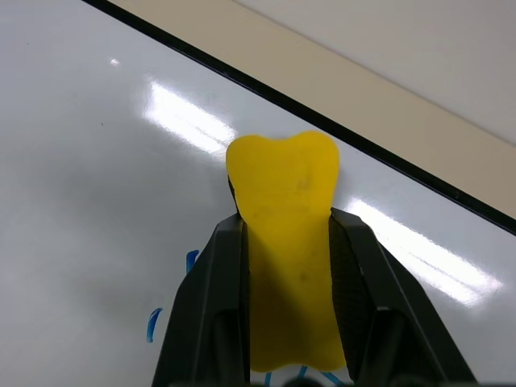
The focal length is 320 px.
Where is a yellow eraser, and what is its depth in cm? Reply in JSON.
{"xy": [287, 233], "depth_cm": 9.2}
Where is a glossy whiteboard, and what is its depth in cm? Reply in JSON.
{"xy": [96, 161], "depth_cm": 11.7}
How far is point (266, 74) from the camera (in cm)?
11.7
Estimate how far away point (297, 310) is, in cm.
9.0
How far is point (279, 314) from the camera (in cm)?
9.0
